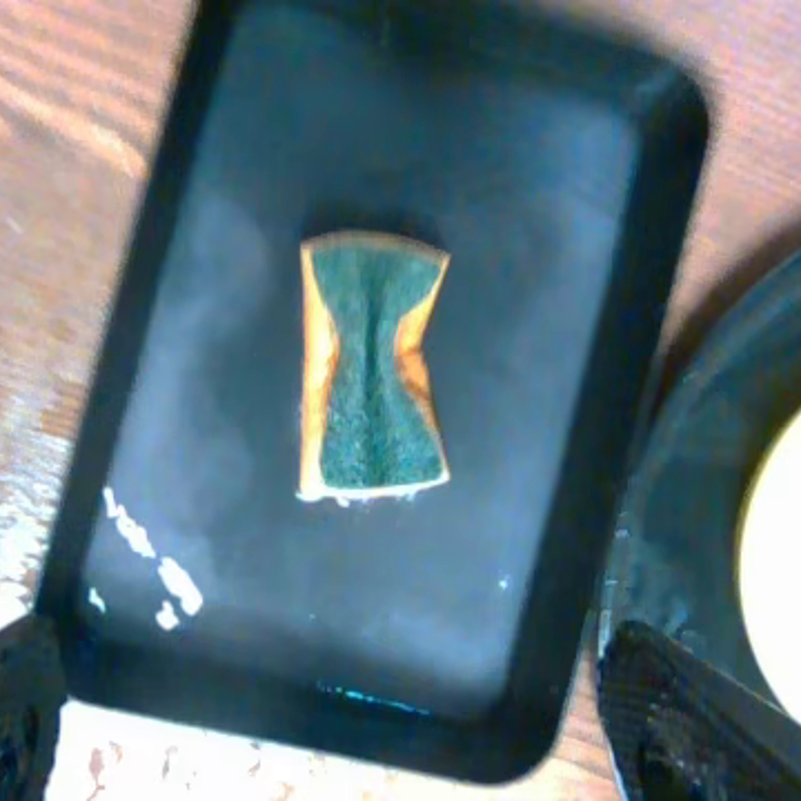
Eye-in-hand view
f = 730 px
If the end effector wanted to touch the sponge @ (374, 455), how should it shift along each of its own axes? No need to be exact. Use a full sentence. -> Measured from the fingertips in the end effector's frame, the sponge @ (374, 455) lies 1in right, 2in down and 6in forward.
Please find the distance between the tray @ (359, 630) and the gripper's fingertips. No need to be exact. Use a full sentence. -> The gap between the jaw tips and the tray @ (359, 630) is about 8in.
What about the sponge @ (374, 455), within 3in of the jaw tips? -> No
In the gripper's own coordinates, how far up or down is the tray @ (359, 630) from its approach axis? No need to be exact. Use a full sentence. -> In the gripper's own frame, the vertical correction needed to align with the tray @ (359, 630) is 5in down.
